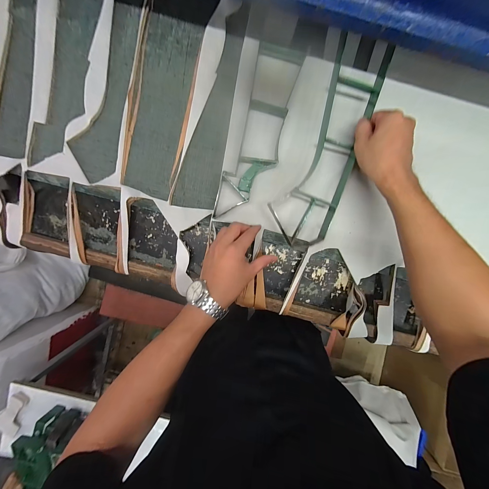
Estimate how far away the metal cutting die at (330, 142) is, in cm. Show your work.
Endpoints: (387, 44), (303, 249)
Actual size ≈ 39.7 cm
Apparent size = √((387 - 303)² + (249 - 44)²) = 222 px
Focal length ≈ 220 px
Distance = focal length × actual size / apparent size = 220 × 39.7 / 222 = 39.3 cm
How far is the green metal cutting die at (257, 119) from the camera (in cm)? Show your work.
Endpoints: (271, 44), (220, 218)
Actual size ≈ 33.2 cm
Apparent size = √((271 - 220)² + (218 - 44)²) = 181 px
Distance = focal length × actual size / apparent size = 220 × 33.2 / 181 = 40.4 cm
